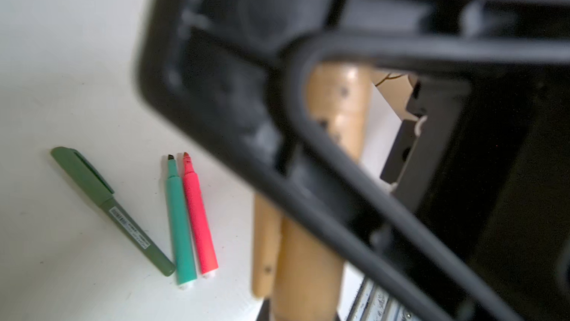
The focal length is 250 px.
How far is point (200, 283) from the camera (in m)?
0.233
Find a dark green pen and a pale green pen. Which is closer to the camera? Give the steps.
Dark green pen: at (74, 164), depth ≈ 21.2 cm
Pale green pen: at (174, 184), depth ≈ 24.7 cm
Comparison: 21.2 < 24.7
Closer to the camera: dark green pen
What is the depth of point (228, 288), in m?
0.243
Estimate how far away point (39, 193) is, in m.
0.198
